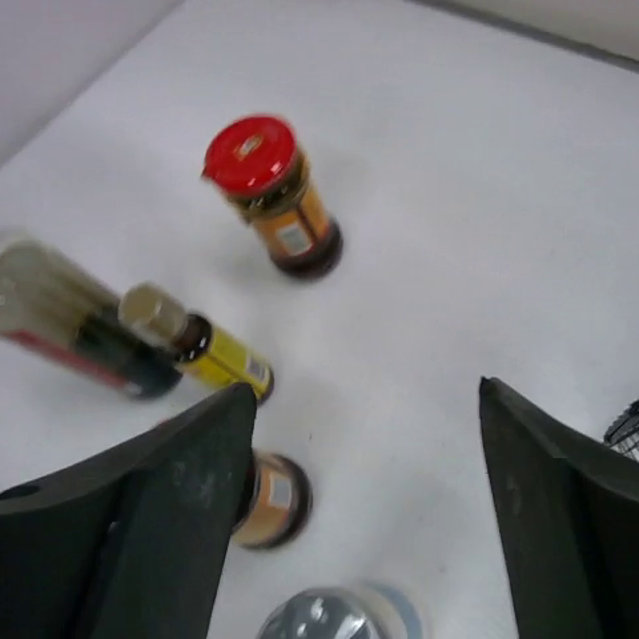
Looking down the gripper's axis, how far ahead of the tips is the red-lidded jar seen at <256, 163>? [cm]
22.1 cm.
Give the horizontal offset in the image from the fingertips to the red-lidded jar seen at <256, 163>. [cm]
7.8 cm left.
